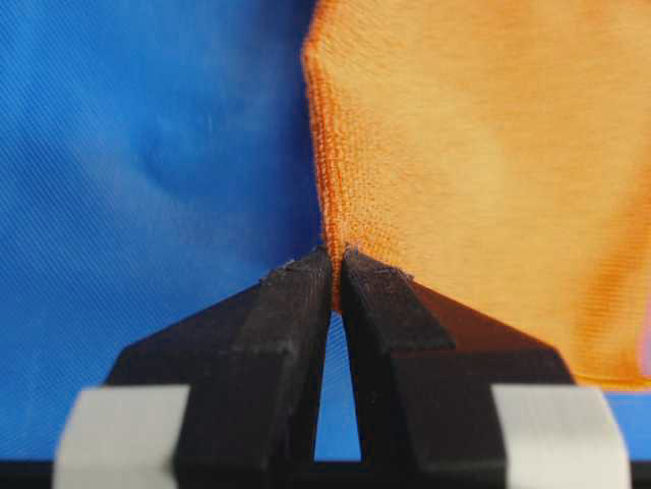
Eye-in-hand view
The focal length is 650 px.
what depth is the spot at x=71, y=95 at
21.0 cm
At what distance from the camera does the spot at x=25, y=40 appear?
20.7 cm
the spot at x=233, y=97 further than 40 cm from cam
No
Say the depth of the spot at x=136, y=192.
21.4 cm
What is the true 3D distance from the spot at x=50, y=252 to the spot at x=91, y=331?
2.9 cm
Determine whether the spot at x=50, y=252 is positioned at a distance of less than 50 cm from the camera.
Yes
